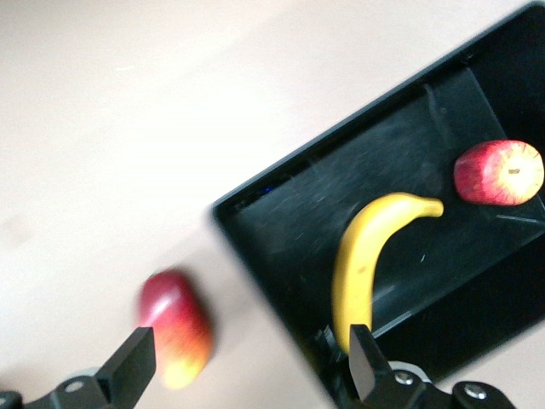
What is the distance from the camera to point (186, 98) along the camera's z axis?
1.167 feet

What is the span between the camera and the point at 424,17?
35.4 cm

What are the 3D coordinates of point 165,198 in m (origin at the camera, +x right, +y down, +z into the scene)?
(-0.121, -0.011, 0.366)

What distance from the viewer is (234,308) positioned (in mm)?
382

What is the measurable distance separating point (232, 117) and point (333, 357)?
0.972 feet

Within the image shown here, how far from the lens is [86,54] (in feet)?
1.140

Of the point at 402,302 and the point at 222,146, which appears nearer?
the point at 222,146

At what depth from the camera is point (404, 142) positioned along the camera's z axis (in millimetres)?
367

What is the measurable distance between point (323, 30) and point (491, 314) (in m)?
0.338

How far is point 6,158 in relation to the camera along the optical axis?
35.7cm

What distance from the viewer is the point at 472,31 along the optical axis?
0.358 meters

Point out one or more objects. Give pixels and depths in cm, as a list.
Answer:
- banana (361, 265): 33.6 cm

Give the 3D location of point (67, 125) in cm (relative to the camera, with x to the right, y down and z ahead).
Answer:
(-22.5, -8.9, 35.5)

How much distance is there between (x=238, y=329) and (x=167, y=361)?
8.5 cm

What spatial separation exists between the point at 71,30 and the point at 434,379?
49.6 cm

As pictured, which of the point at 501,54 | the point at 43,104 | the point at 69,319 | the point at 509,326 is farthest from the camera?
the point at 69,319

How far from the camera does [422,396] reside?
3.82 inches

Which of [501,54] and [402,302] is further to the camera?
[402,302]
